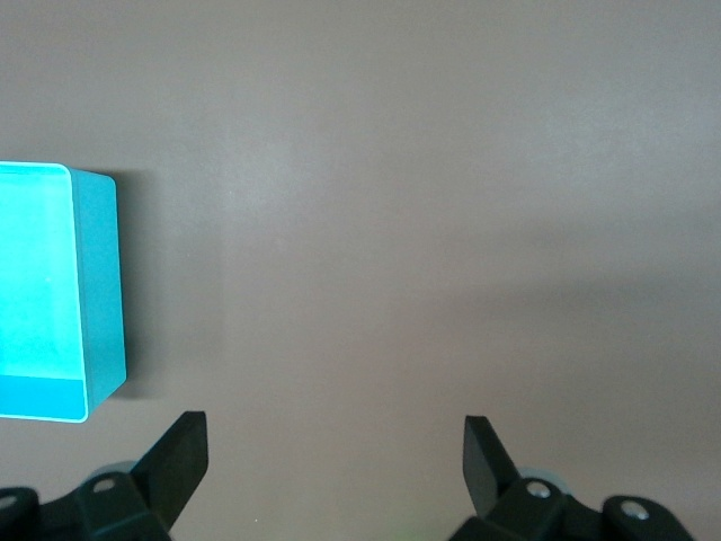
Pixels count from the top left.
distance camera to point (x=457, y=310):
59.6 cm.
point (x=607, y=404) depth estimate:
60.5 cm.
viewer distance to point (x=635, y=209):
56.1 cm.
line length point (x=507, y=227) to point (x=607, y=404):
28.8 cm.
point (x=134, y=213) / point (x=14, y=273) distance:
20.9 cm.
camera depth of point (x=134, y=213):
60.5 cm.
